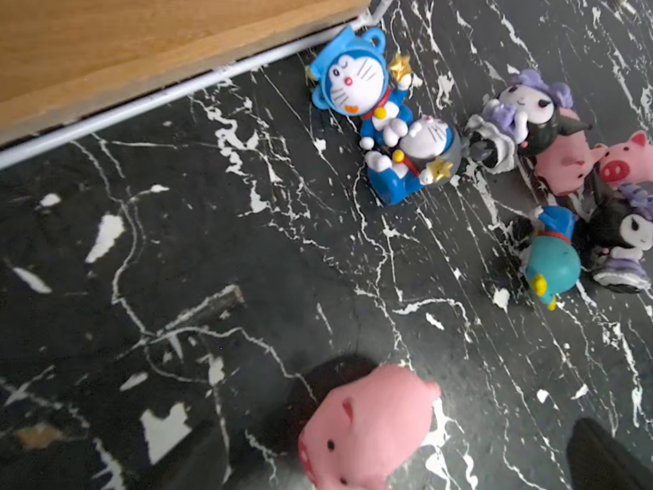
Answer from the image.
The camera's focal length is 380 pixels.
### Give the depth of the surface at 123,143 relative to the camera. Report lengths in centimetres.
14.2 centimetres

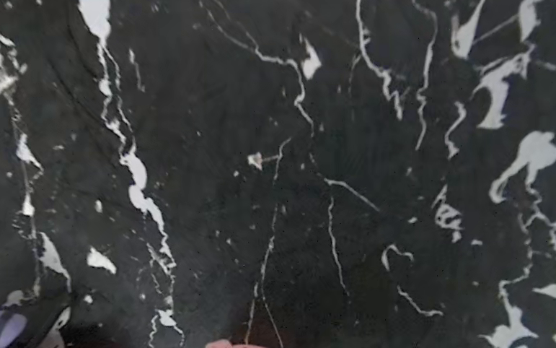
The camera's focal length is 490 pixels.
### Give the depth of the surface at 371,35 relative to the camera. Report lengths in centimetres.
14.6 centimetres

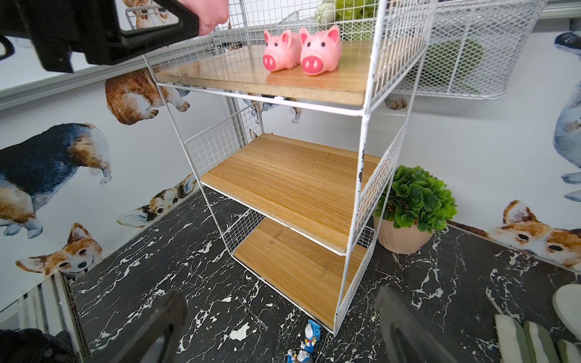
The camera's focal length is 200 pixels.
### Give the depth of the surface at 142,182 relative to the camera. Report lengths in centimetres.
68.8 centimetres

